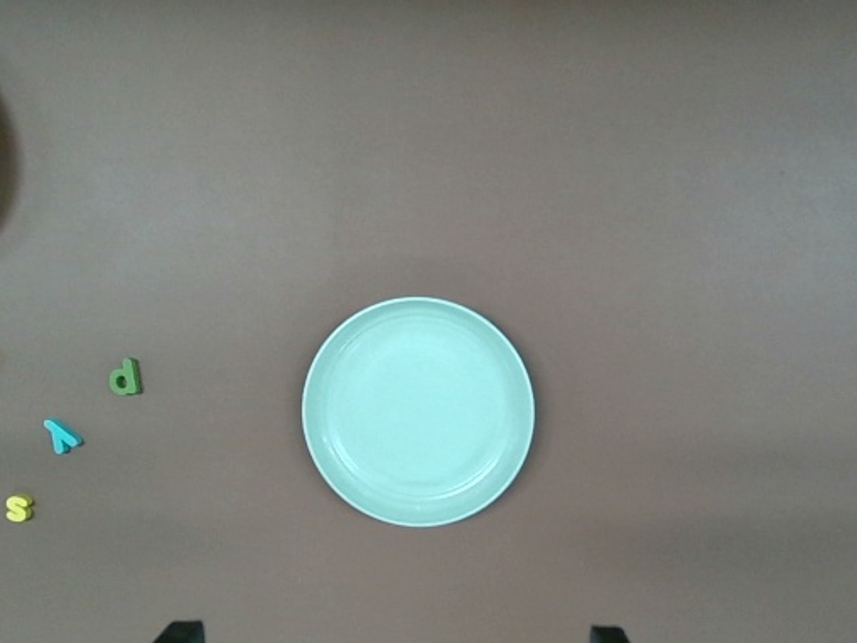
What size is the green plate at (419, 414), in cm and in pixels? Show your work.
Real size ≈ 19.9 cm
Edge pixels: (302, 412), (535, 412)
Apparent size = 535 - 302 = 233 px
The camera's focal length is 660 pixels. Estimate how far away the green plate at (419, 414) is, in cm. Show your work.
Distance = focal length × real size / apparent size = 660 × 19.9 / 233 = 56.4 cm
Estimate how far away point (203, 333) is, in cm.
57.7
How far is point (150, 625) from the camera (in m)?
0.624
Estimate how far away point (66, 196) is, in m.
0.564
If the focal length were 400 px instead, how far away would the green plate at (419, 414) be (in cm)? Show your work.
Distance = focal length × real size / apparent size = 400 × 19.9 / 233 = 34.2 cm
